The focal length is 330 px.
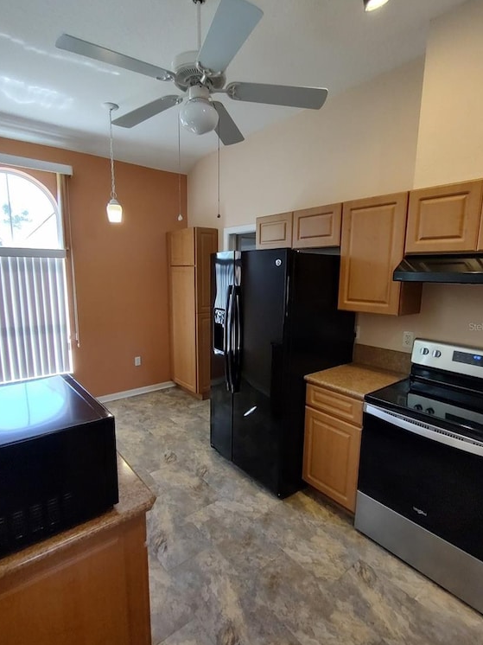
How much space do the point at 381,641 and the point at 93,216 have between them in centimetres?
415

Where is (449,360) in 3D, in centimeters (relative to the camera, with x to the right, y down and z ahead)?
(123, 23, 194)

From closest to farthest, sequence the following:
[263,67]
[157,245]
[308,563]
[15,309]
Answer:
[308,563]
[263,67]
[15,309]
[157,245]

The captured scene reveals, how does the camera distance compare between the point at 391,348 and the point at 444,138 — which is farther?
the point at 391,348

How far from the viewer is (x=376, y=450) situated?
6.30ft

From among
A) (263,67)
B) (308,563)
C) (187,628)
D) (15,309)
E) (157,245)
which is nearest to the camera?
(187,628)

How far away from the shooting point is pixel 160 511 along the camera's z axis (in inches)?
87.5

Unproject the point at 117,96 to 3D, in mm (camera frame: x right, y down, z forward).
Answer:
(-981, -1774, 2564)

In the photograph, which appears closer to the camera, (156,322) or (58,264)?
(58,264)

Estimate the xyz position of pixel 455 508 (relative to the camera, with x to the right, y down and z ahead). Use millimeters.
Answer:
(1062, 926, 1622)

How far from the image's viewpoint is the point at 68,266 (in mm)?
3552

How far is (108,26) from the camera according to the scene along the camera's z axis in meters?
1.85

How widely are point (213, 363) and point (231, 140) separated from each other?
1711 millimetres

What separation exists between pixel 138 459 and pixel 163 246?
264 centimetres

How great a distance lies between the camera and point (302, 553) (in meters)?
1.90

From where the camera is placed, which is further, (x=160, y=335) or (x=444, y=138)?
(x=160, y=335)

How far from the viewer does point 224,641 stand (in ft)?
4.73

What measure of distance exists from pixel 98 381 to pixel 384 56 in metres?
4.01

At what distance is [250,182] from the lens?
3.49 m

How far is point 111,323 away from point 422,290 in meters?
3.31

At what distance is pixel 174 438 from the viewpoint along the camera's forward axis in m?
3.16

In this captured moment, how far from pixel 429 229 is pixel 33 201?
3.62 m

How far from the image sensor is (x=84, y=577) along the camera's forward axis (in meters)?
0.96
